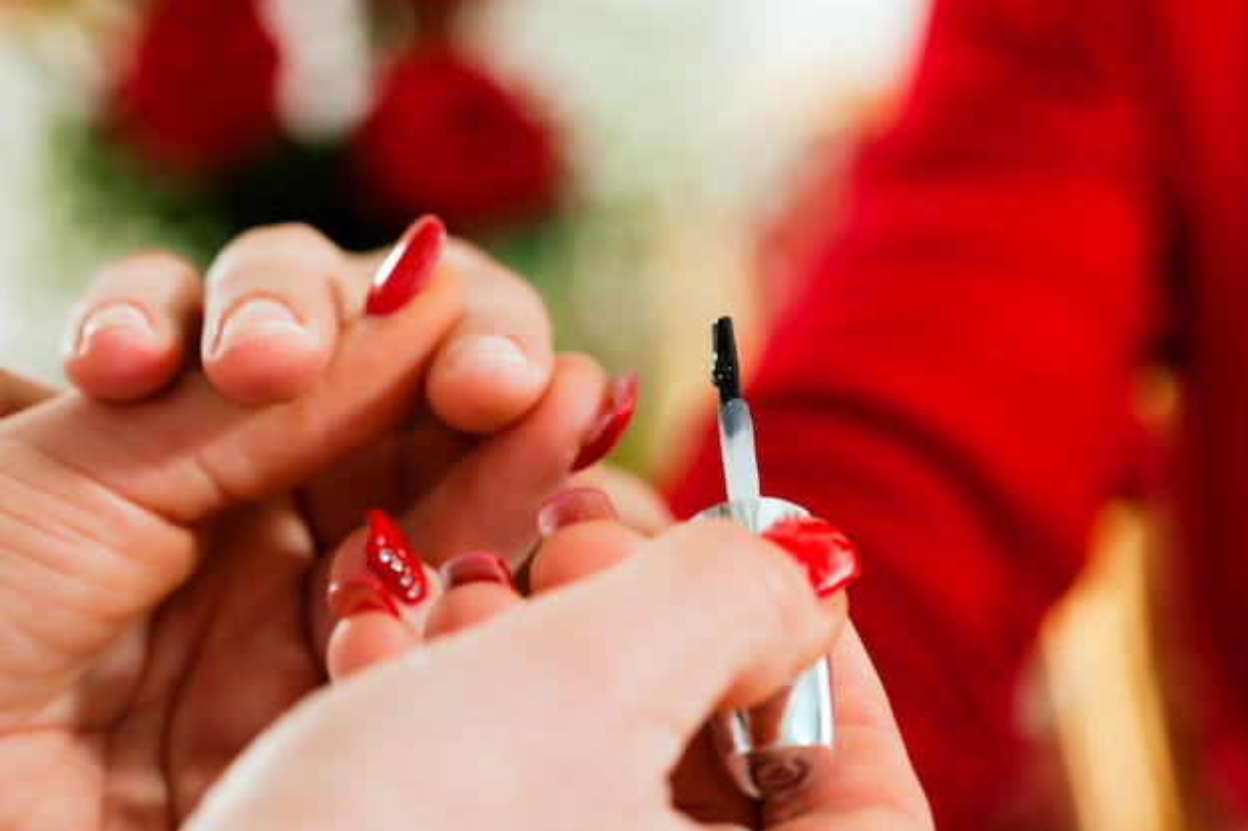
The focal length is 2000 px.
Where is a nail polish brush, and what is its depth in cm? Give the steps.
Location: (806, 700)
Endpoints: (722, 317), (786, 792)
Apparent size = √((786 − 722)² + (792 − 317)²) = 479 px
Real size ≈ 6.7 cm
Distance from the camera = focal length × real size ÷ apparent size = 2000 × 6.7 ÷ 479 = 28.0 cm
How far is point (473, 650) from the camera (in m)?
0.24
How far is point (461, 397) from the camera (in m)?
0.34
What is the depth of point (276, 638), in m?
0.36
